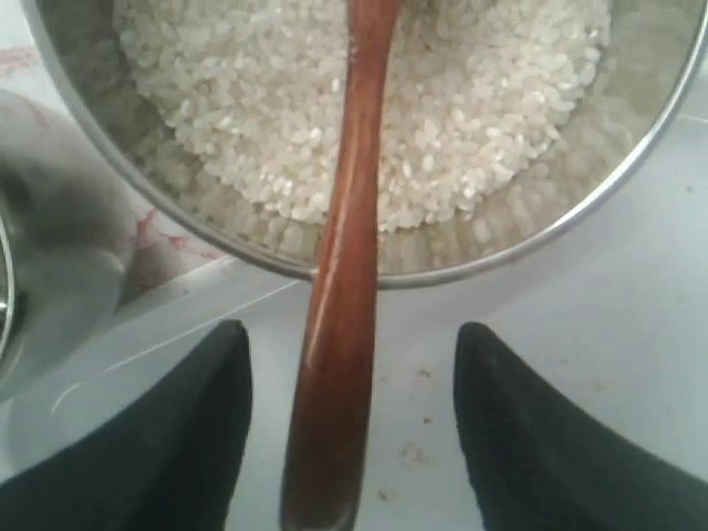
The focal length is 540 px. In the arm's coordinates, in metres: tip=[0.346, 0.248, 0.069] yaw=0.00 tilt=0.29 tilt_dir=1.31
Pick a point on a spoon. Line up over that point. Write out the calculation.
Spoon: at (323, 475)
Spot straight below the gripper: (350, 384)
Offset right in the picture ≈ -0.007 m
Offset up in the picture ≈ -0.008 m
Picture right, in the arm's axes = (cos(yaw), sin(yaw)) = (cos(0.00), sin(0.00)) = (1.000, 0.000)
Picture up, in the arm's axes = (-sin(yaw), cos(yaw)) = (0.000, 1.000)
Move = offset right × picture right + offset up × picture up = -0.007 × (1.000, 0.000) + (-0.008) × (0.000, 1.000) = (-0.007, -0.008) m
New position = tip + move = (0.346, 0.248) + (-0.007, -0.008) = (0.339, 0.240) m
Distance to move = √((-0.007)² + (-0.008)²) = 0.011 m
Already lined up (within 0.02 m)? 0.011 < 0.02, so yes
